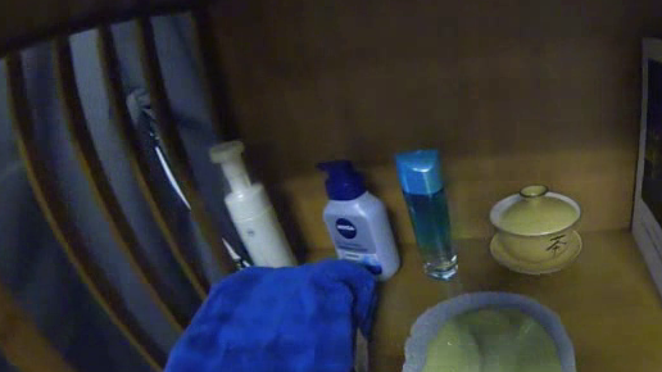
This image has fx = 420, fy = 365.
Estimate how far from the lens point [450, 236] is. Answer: It's about 40.2 cm away.
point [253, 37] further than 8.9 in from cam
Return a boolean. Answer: true
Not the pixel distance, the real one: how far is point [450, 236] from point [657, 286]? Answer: About 21.2 cm apart.
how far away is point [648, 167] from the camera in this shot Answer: Looks like 31.3 cm.
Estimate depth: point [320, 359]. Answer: The depth is 27.2 cm.
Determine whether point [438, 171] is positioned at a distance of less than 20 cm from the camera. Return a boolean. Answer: false
